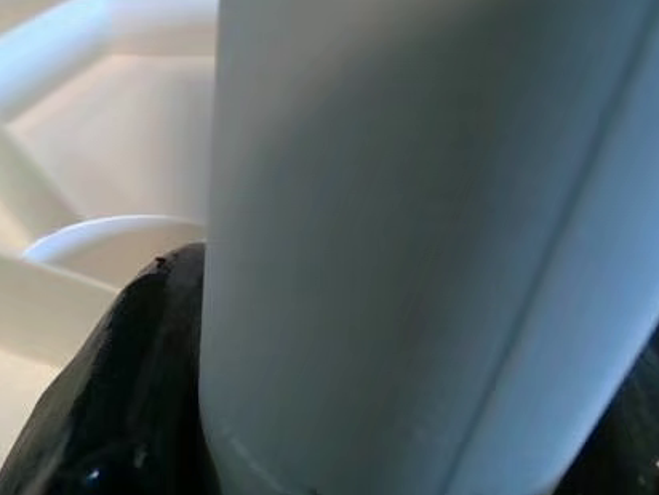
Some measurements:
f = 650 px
Prompt: When you look at this photo, can you tell me which of the two, point (123,98) or point (341,415), is positioned farther away from the camera that took it?
Response: Point (123,98)

Prompt: For this image, determine the depth of point (5,204). In centimetres, please.
Response: 14.3 cm

Prompt: Point (482,80) — depth in centimetres?
Response: 4.3 cm

Prompt: Between point (253,460) and point (37,130), what's closest to the camera?
Response: Point (253,460)

Prompt: Give the depth of point (82,109) relative to the camera. In centimetres, please.
Response: 18.9 cm

